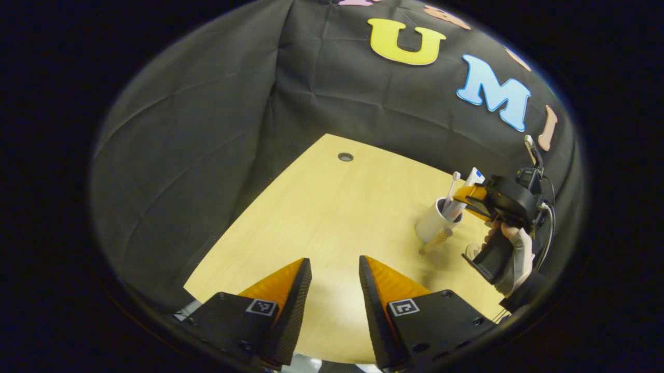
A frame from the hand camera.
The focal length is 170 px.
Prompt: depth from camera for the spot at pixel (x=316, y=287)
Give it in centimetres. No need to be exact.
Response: 28cm

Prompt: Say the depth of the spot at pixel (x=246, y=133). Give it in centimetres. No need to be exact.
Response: 73cm

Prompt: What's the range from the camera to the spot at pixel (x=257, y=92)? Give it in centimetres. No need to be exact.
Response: 63cm

